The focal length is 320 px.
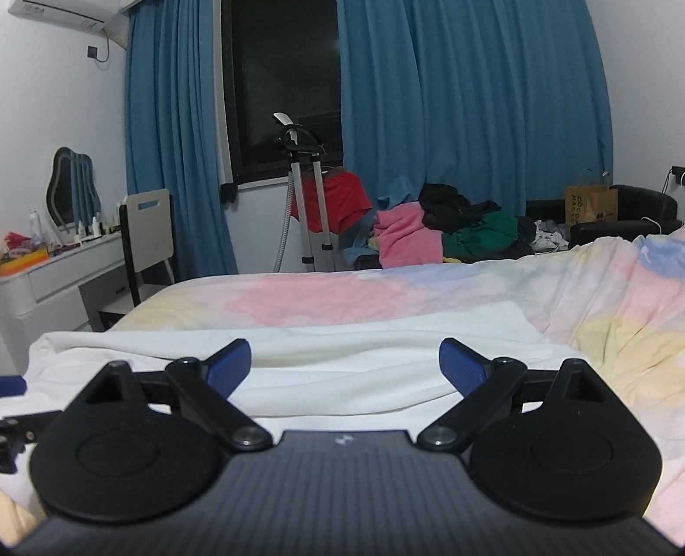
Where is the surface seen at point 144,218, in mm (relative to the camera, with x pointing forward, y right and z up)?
(1279, -908, 267)

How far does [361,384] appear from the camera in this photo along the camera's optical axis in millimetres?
391

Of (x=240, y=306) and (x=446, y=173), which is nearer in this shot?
(x=240, y=306)

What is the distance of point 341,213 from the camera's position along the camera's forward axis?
57.49 inches

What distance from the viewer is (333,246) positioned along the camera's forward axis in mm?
1595

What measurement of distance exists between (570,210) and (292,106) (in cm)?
167.6

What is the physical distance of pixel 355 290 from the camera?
67.2 cm

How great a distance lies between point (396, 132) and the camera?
62.37 inches

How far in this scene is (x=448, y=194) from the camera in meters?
1.543

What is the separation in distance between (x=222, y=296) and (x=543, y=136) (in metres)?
1.804

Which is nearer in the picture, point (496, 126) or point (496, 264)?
point (496, 264)

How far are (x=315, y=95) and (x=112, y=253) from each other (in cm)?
142.1

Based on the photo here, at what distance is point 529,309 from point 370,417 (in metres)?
0.368

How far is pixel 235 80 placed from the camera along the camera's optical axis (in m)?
1.731

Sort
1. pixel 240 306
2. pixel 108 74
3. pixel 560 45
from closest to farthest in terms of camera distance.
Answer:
pixel 240 306 → pixel 560 45 → pixel 108 74

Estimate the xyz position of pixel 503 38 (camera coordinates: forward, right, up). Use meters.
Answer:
(1.274, 0.892, 1.322)

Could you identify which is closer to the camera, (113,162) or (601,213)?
(601,213)

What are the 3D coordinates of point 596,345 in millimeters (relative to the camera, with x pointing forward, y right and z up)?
(386, 395, -110)

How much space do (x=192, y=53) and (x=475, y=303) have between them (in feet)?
6.800

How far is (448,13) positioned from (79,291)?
7.671 feet

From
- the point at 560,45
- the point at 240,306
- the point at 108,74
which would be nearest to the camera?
the point at 240,306

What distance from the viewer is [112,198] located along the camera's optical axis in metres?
1.704

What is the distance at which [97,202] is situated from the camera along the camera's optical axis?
1.523 m
